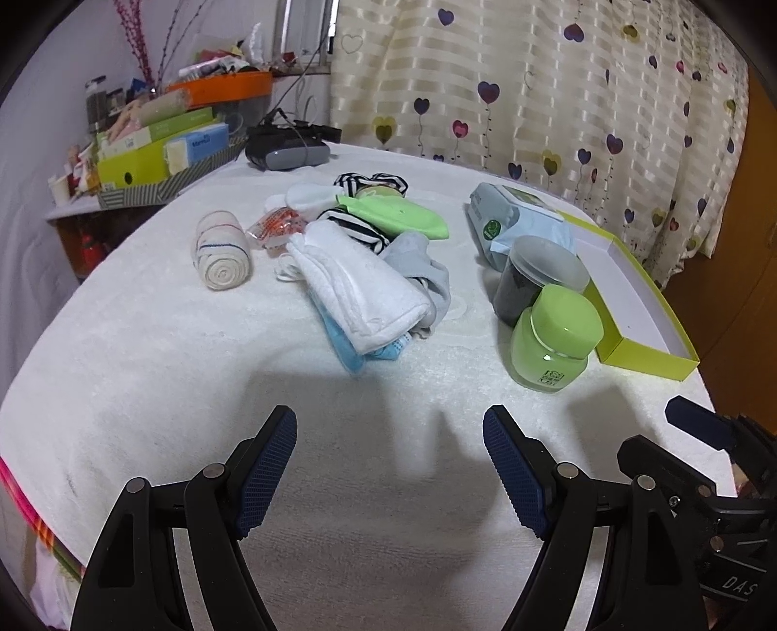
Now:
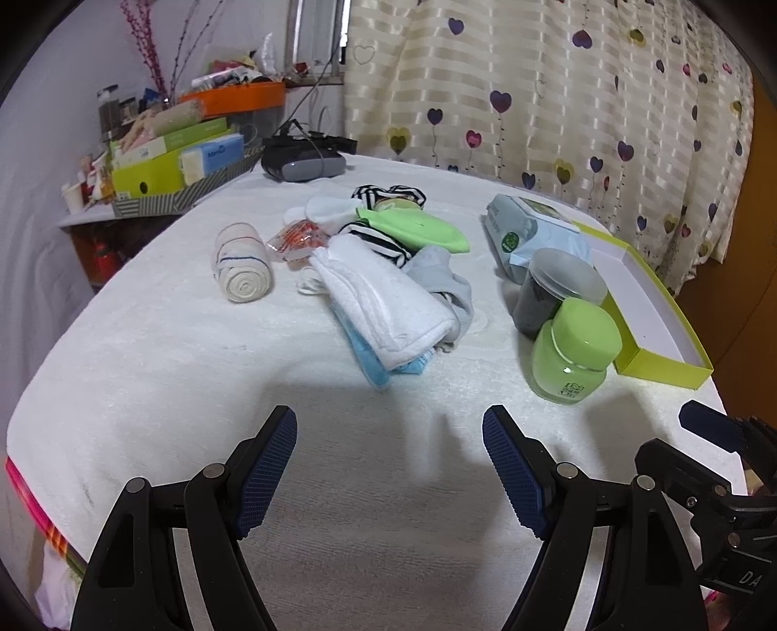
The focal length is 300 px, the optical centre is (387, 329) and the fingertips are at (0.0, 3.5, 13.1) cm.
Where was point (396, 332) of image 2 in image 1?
[370, 316]
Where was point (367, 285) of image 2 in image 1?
[342, 270]
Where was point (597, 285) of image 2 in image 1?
[580, 273]
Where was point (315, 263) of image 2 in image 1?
[291, 249]
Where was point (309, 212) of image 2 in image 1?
[289, 199]
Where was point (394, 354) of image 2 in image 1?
[366, 338]
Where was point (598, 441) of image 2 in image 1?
[580, 432]
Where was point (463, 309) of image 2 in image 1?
[440, 295]
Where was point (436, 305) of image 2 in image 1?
[411, 289]
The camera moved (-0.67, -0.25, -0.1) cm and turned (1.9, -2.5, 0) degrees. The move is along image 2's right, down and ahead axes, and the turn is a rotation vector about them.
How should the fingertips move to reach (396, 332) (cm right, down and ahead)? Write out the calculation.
In image 1: (370, 316)
Lens distortion: small
With the camera's turn undone = (370, 316) rotated by (-1.9, 2.5, 0) degrees = (383, 326)
Shift in x = 383 − 396 = -13 px
Pixels from centre = 383 − 387 = -4 px
Depth = (focal length × move right − pixels from centre × move ahead) ÷ shift = (300 × (-0.67) − (-4) × (-0.1)) ÷ (-13) = (-201 − 0.4) ÷ (-13) = -201.4 ÷ (-13) = 15.5 cm
Right of the camera = (x − centre x) × depth ÷ focal length = (396 − 387) × 15.5 ÷ 300 = 0.5 cm
Down from the camera = (y − centre y) × depth ÷ focal length = (332 − 329) × 15.5 ÷ 300 = 0.2 cm
From the fingertips = (right, down, depth) − fingertips = (0.5, 0.2, 15.5) − (0.0, 3.5, 13.1) = (0.5, -3.3, 2.4) cm
If I closed now, would that point be between the fingertips? no
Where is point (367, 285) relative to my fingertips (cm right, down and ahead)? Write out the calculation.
In image 1: (342, 270)
Lens distortion: too large to triangulate
Depth by eye ≈ 16.9 cm
Right of the camera = (x − centre x) × depth ÷ focal length = (367 − 387) × 16.9 ÷ 300 = -1.1 cm
Down from the camera = (y − centre y) × depth ÷ focal length = (285 − 329) × 16.9 ÷ 300 = -2.5 cm
From the fingertips = (right, down, depth) − fingertips = (-1.1, -2.5, 16.9) − (0.0, 3.5, 13.1) = (-1.1, -6.0, 3.8) cm
If I closed now, would that point be between the fingertips? no
